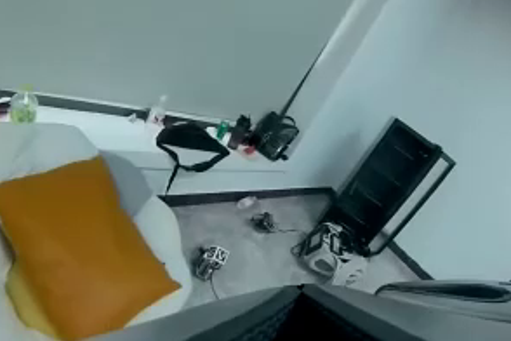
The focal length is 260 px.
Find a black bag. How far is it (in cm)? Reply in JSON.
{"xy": [183, 134], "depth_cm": 127.8}
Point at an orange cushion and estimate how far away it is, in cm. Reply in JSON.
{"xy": [91, 270], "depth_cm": 54.1}
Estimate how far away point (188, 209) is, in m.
1.481
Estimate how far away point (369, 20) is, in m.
1.542
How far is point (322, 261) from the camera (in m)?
1.548
